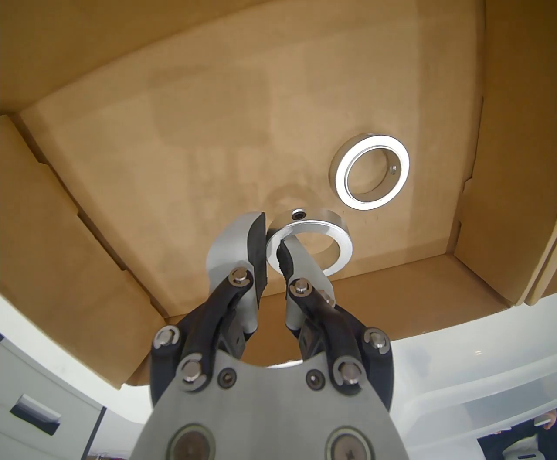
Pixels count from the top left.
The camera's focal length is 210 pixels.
- For the log: distance between the spot at pixel (x=167, y=220) and the spot at pixel (x=59, y=272)? Use centimetres.
- 7.7cm.
- Please determine how far apart the spot at pixel (x=211, y=67) and the spot at pixel (x=83, y=434) are. Use centimetres.
- 87.9cm.
- What's the depth to the spot at pixel (x=103, y=210)? Use centimetres.
- 14.6cm.
